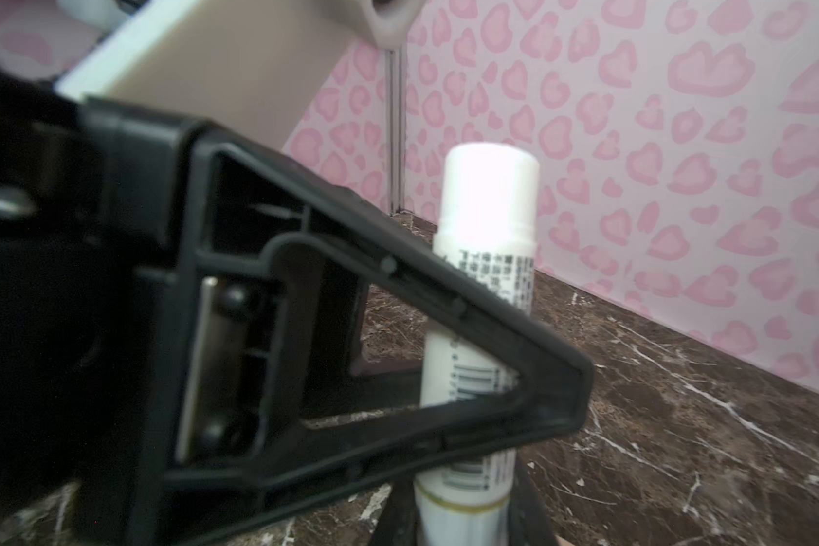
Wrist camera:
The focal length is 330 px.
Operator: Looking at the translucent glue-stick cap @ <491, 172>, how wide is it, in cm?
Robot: About 2.2 centimetres.
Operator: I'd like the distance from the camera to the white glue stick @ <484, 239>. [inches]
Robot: I'd say 2.8 inches.
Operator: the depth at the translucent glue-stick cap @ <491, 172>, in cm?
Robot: 7.3 centimetres from the camera.
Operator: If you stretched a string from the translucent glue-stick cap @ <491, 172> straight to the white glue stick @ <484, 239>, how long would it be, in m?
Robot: Roughly 0.014 metres.
